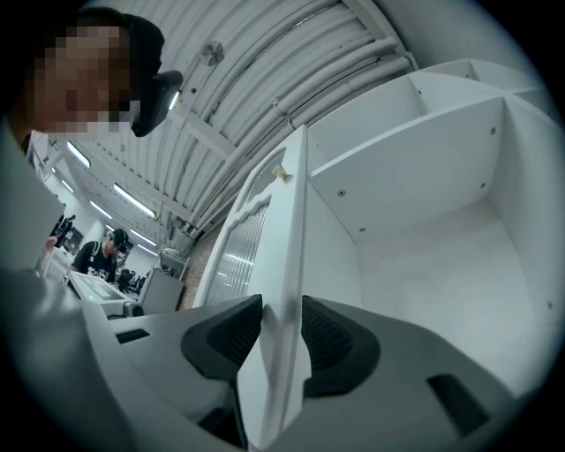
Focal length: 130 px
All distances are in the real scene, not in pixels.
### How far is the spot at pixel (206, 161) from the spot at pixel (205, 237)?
~1.460 metres

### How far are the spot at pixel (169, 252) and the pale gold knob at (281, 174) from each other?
~3.148 metres

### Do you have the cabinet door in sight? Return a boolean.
True

